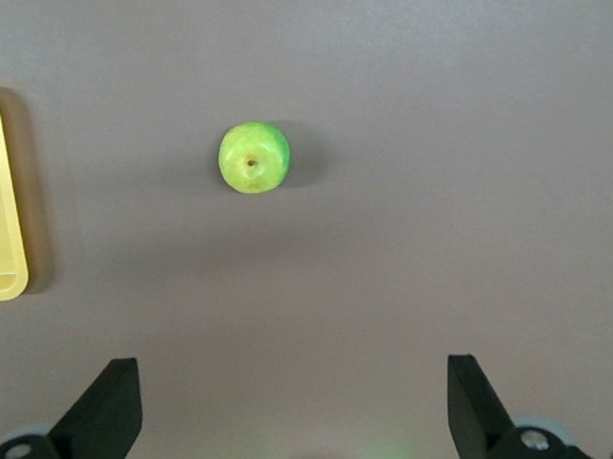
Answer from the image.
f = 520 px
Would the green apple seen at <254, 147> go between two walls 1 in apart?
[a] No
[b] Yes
a
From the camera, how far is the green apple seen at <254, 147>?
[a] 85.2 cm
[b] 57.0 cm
b
